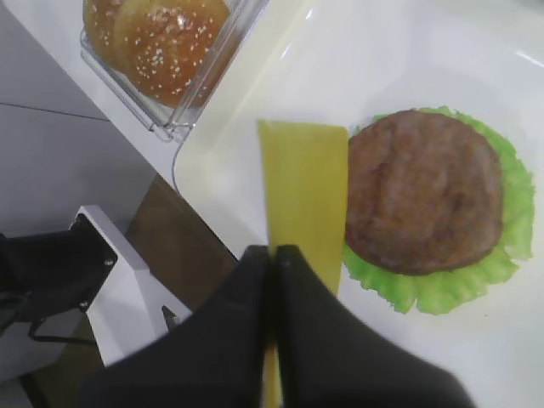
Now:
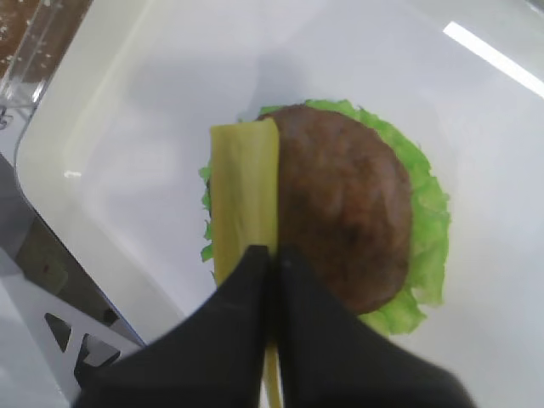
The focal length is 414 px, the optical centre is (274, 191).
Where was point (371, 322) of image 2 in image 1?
[470, 276]
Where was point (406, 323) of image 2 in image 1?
[501, 274]
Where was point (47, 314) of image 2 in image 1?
[163, 306]
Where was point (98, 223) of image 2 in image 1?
[232, 215]
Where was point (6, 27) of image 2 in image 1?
[179, 68]
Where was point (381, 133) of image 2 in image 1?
[475, 127]
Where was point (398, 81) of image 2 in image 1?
[484, 91]
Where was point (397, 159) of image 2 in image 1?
[490, 145]
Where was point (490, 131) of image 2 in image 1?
out of view
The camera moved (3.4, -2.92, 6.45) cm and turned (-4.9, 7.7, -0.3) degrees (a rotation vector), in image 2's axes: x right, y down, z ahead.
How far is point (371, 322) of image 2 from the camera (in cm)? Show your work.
Same point in image 1: (470, 276)
Lens distortion: small
Corrected for the turn = (470, 276) rotated by (4.9, -7.7, 0.3) degrees = (403, 237)
Parallax in y = 237 - 322 = -85 px
Pixels from centre = 237 - 191 = 46 px
Depth = (focal length * move down - pixels from centre * move ahead) / parallax = (414 * (-2.92) - 46 * 6.45) / (-85) = (-1208.88 - 296.7) / (-85) = -1505.58 / (-85) = 17.7 cm
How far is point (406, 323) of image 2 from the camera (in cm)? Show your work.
Same point in image 1: (501, 274)
Lens distortion: small
Corrected for the turn = (501, 274) rotated by (4.9, -7.7, 0.3) degrees = (431, 235)
Parallax in y = 235 - 323 = -88 px
Pixels from centre = 235 - 191 = 44 px
Depth = (focal length * move down - pixels from centre * move ahead) / parallax = (414 * (-2.92) - 44 * 6.45) / (-88) = (-1208.88 - 283.8) / (-88) = -1492.68 / (-88) = 17.0 cm
